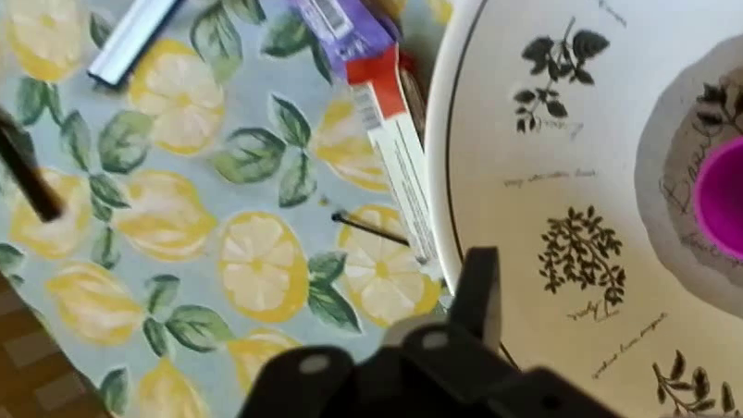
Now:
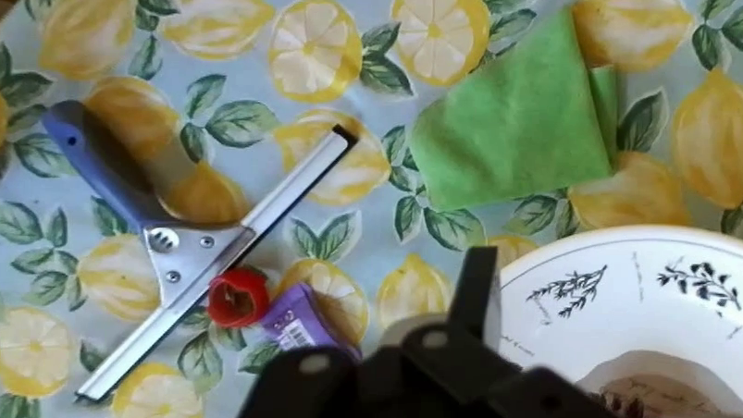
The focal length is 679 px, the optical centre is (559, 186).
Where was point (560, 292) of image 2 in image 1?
out of view
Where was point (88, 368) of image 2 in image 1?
[98, 44]
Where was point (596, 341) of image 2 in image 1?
[719, 6]
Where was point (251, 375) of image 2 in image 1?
[273, 59]
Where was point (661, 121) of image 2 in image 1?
out of view
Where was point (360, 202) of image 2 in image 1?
out of view
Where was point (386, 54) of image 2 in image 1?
out of view
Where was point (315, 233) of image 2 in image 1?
out of view
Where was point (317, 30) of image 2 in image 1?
out of view
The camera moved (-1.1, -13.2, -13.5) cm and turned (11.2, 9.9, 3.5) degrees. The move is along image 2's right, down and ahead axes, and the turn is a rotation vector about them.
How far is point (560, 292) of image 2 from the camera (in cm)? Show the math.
Match in image 1: out of view, so can't triangulate
Depth by eye ≈ 45.5 cm
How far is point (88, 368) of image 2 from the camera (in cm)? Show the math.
Match in image 1: (98, 44)
Lens distortion: small
Without the rotation = (98, 44) rotated by (-11.2, -9.9, -3.5) degrees = (-92, 204)
Shift in x = -92 - 88 = -180 px
Pixels from centre = -92 - 559 = -651 px
Depth = (focal length * move right - pixels from centre * move ahead) / shift = (679 * (-1.1) - (-651) * (-13.5)) / (-180) = (-746.9 - 8788.5) / (-180) = -9535.4 / (-180) = 53.0 cm
